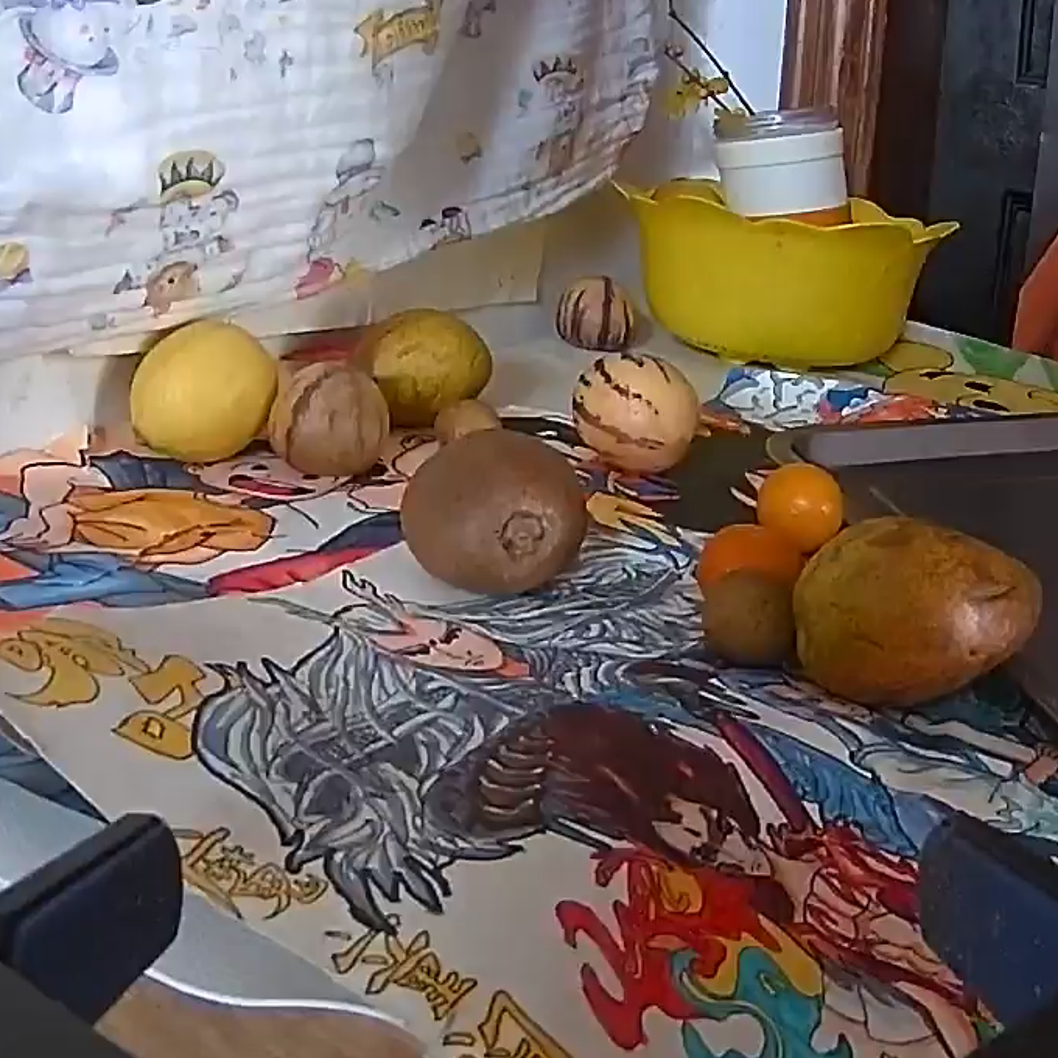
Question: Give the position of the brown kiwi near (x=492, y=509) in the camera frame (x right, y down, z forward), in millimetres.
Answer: (-17, -11, 340)

